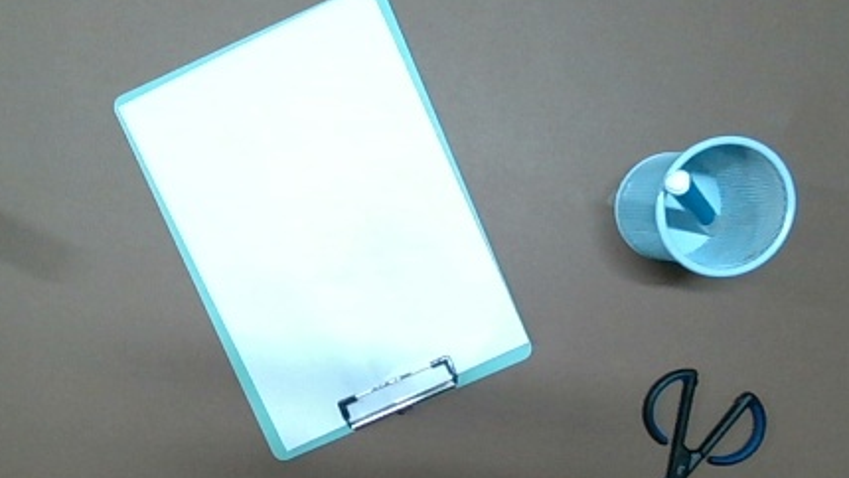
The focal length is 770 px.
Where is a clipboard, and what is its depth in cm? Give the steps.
Pixel: (297, 162)
Edge pixels: (244, 39), (407, 407)
Size in pixels = √((407 - 244)² + (407 - 39)²) = 402 px
True size ≈ 30.7 cm
Depth = focal length · true size / size in pixels = 770 · 30.7 / 402 = 58.8 cm
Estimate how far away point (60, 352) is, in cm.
60.8
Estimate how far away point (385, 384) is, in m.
0.60
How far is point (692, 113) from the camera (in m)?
0.58
